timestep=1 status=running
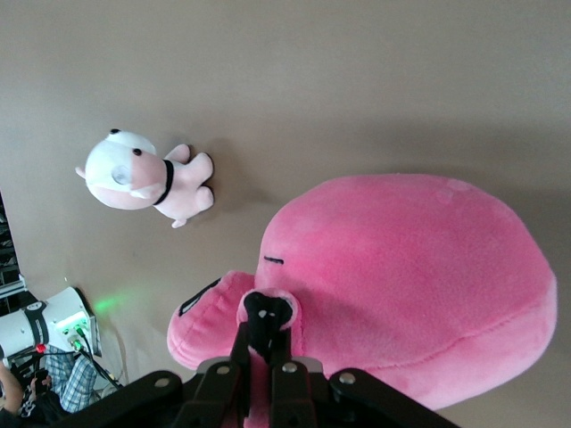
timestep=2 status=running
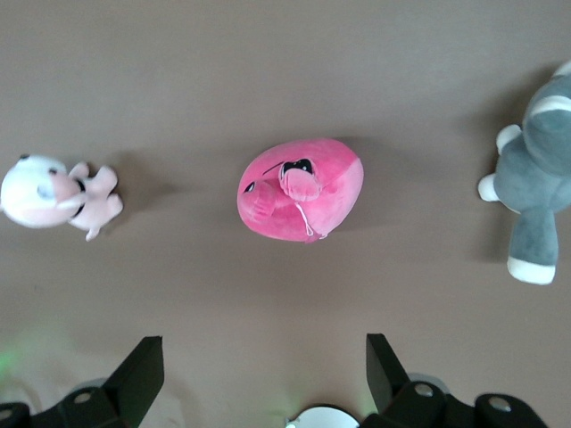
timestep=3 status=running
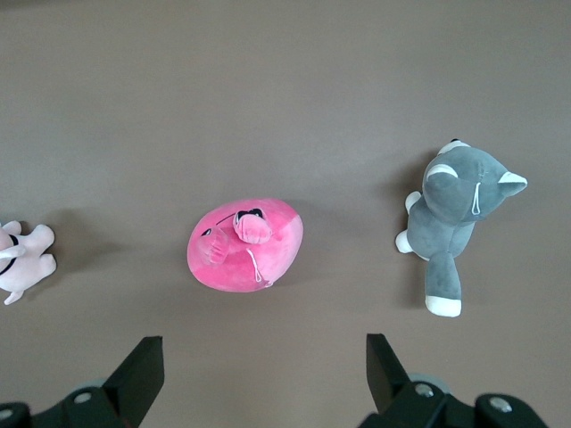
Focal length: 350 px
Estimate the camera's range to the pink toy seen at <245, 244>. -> About 46.9 centimetres
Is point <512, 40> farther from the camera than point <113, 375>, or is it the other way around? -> Point <512, 40>
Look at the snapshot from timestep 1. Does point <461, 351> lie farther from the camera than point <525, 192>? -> Nope
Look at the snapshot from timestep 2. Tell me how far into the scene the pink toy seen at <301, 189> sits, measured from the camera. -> About 38.5 centimetres
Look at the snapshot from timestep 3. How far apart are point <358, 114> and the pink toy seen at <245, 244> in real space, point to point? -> About 32.4 centimetres
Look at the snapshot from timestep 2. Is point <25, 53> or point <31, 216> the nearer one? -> Point <31, 216>
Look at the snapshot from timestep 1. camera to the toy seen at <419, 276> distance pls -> About 16.3 centimetres
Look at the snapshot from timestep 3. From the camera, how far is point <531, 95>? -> About 61.5 centimetres
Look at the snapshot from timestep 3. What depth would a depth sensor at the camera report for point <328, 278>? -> About 63.9 centimetres
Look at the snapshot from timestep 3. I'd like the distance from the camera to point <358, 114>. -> About 61.9 centimetres
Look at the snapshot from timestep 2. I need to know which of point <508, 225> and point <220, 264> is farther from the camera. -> Point <220, 264>
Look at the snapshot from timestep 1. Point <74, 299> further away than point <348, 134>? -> Yep
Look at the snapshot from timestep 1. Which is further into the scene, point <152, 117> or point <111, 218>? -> Point <111, 218>
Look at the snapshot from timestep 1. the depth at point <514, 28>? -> About 28.6 centimetres
